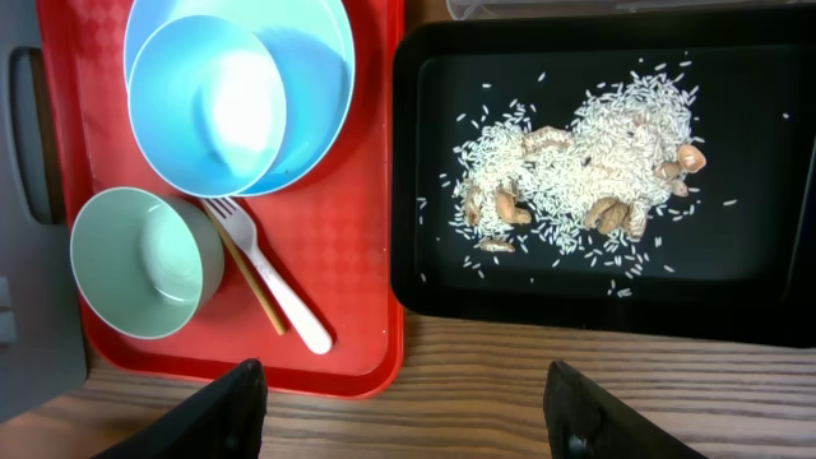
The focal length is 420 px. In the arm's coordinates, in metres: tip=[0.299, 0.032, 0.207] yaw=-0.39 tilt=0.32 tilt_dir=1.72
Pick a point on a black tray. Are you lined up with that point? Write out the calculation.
Black tray: at (737, 250)
Where the gripper would land: (455, 232)
Offset right in the image ~ 0.185 m
Offset up in the image ~ -0.006 m
Image right, in the arm's axes = (cos(yaw), sin(yaw)) = (cos(-0.39), sin(-0.39)) = (0.925, -0.380)
Image up, in the arm's axes = (-sin(yaw), cos(yaw)) = (0.380, 0.925)
Move = offset right * image right + offset up * image up = 0.185 * (0.925, -0.380) + (-0.006) * (0.380, 0.925) = (0.169, -0.076) m
Target = tip + move = (0.299, 0.032) + (0.169, -0.076) = (0.468, -0.044) m
Distance to move = sqrt(0.169**2 + (-0.076)**2) = 0.185 m
Lined up (within 0.02 m)? 0.185 >= 0.02, so no
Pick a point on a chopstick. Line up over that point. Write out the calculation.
Chopstick: at (236, 255)
Where the gripper would land: (455, 232)
Offset right in the image ~ -0.178 m
Offset up in the image ~ -0.025 m
Image right, in the arm's axes = (cos(yaw), sin(yaw)) = (cos(-0.39), sin(-0.39)) = (0.925, -0.380)
Image up, in the arm's axes = (-sin(yaw), cos(yaw)) = (0.380, 0.925)
Move = offset right * image right + offset up * image up = -0.178 * (0.925, -0.380) + (-0.025) * (0.380, 0.925) = (-0.174, 0.045) m
Target = tip + move = (0.299, 0.032) + (-0.174, 0.045) = (0.125, 0.077) m
Distance to move = sqrt((-0.174)**2 + 0.045**2) = 0.180 m
Lined up before the move (within 0.02 m)? 0.180 >= 0.02, so no
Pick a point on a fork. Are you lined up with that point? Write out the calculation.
Fork: at (231, 214)
Where the gripper would land: (455, 232)
Offset right in the image ~ -0.181 m
Offset up in the image ~ 0.008 m
Image right, in the arm's axes = (cos(yaw), sin(yaw)) = (cos(-0.39), sin(-0.39)) = (0.925, -0.380)
Image up, in the arm's axes = (-sin(yaw), cos(yaw)) = (0.380, 0.925)
Move = offset right * image right + offset up * image up = -0.181 * (0.925, -0.380) + 0.008 * (0.380, 0.925) = (-0.164, 0.076) m
Target = tip + move = (0.299, 0.032) + (-0.164, 0.076) = (0.135, 0.108) m
Distance to move = sqrt((-0.164)**2 + 0.076**2) = 0.181 m
Lined up (within 0.02 m)? 0.181 >= 0.02, so no
